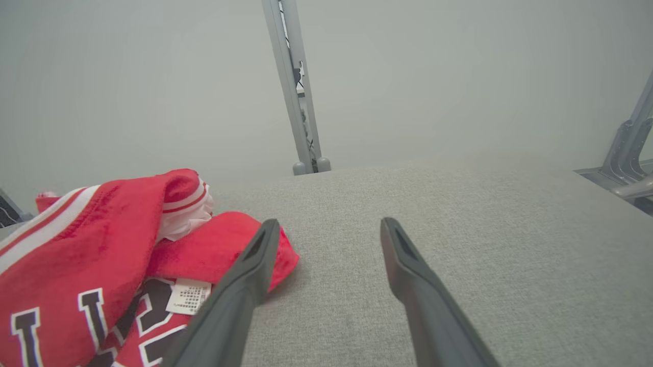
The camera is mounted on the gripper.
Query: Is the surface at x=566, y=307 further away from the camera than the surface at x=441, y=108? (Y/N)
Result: N.
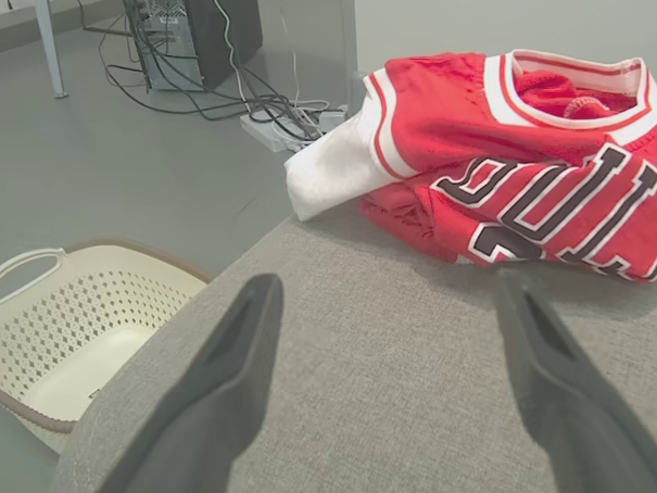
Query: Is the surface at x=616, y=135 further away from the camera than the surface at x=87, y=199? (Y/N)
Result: N.
